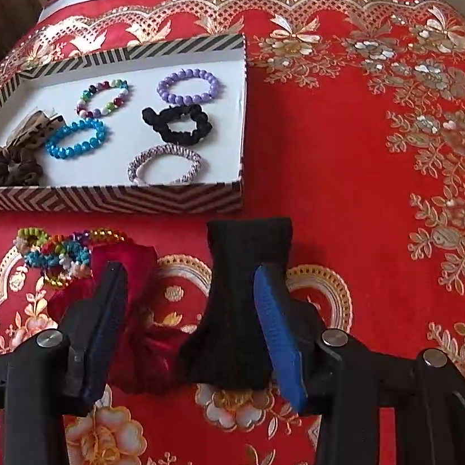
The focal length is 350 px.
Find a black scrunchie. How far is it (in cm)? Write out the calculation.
Pixel: (158, 121)
Opposite edges: (152, 128), (210, 123)
Size in pixels = √((210 - 152)² + (128 - 123)²) = 58 px
Real size ≈ 5.4 cm
Depth = focal length · real size / size in pixels = 350 · 5.4 / 58 = 32.6 cm
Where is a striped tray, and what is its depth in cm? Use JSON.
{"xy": [161, 197], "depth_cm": 25.1}
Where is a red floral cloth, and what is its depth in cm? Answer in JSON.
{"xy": [427, 192], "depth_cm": 22.8}
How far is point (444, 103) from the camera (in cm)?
28.4
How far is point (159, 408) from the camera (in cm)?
17.8
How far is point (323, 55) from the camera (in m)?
0.376
